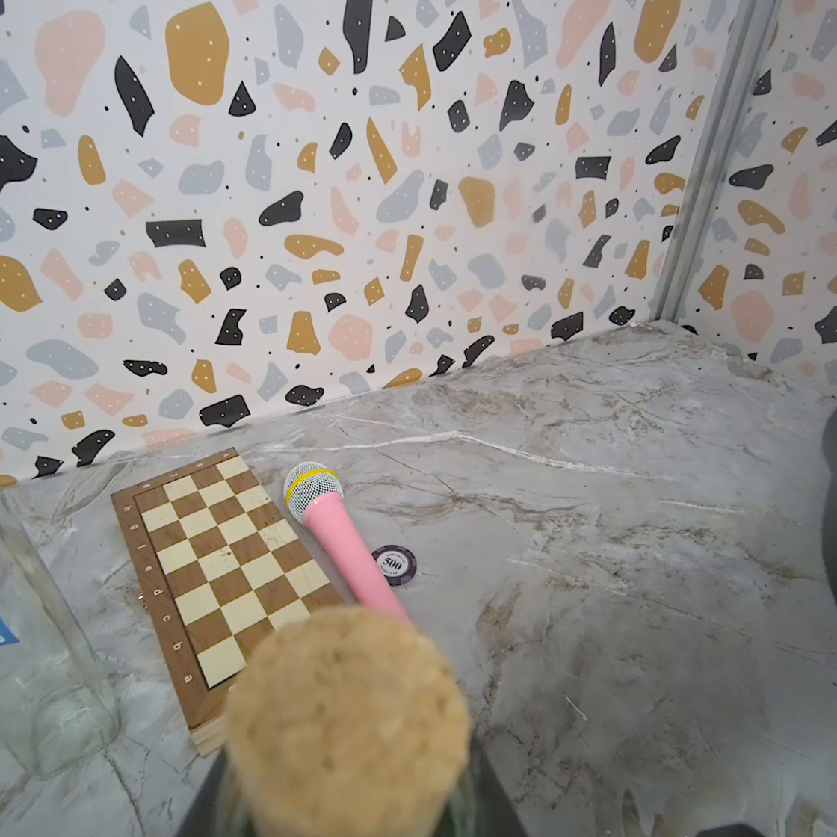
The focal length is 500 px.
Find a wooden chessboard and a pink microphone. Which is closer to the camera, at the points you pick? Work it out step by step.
Wooden chessboard: pixel (231, 577), depth ~ 37.4 cm
Pink microphone: pixel (315, 489), depth ~ 42.1 cm
Depths: 37.4 < 42.1
Closer to the camera: wooden chessboard
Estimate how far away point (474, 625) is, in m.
0.369
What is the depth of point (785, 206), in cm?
60.1
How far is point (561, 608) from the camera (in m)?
0.377
